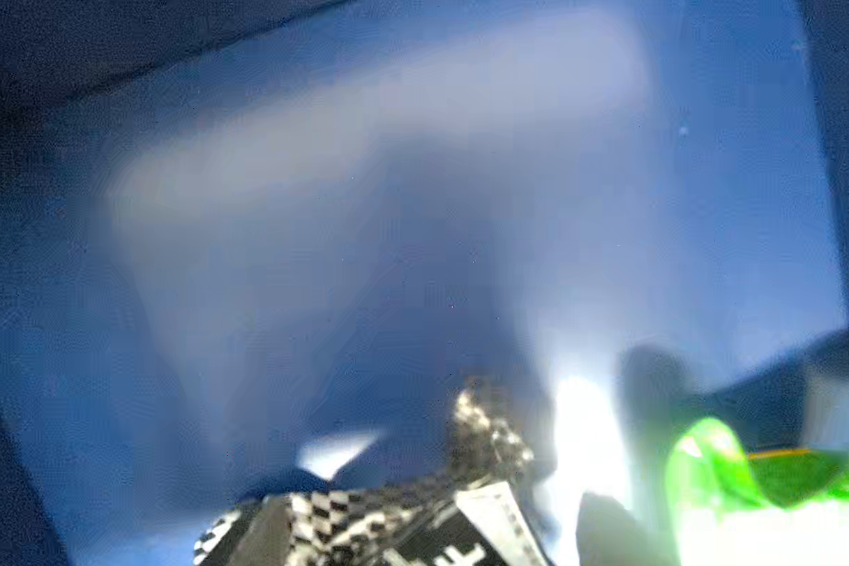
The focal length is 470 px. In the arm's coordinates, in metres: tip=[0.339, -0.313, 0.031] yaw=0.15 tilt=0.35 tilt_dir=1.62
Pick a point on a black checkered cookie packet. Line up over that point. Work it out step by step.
Black checkered cookie packet: pixel (345, 524)
Where the gripper would land: (437, 509)
Gap right in the image ≈ -0.020 m
Gap up in the image ≈ -0.008 m
Image right, in the arm's axes = (cos(yaw), sin(yaw)) = (cos(0.15), sin(0.15)) = (0.989, 0.149)
Image up, in the arm's axes = (-sin(yaw), cos(yaw)) = (-0.149, 0.989)
Move = gap right * image right + gap up * image up = -0.020 * (0.989, 0.149) + (-0.008) * (-0.149, 0.989) = (-0.019, -0.011) m
New position = tip + move = (0.339, -0.313) + (-0.019, -0.011) = (0.320, -0.324) m
Length of the move = sqrt((-0.019)^2 + (-0.011)^2) = 0.022 m
Lined up to begin with (within 0.02 m)? 0.022 >= 0.02, so no
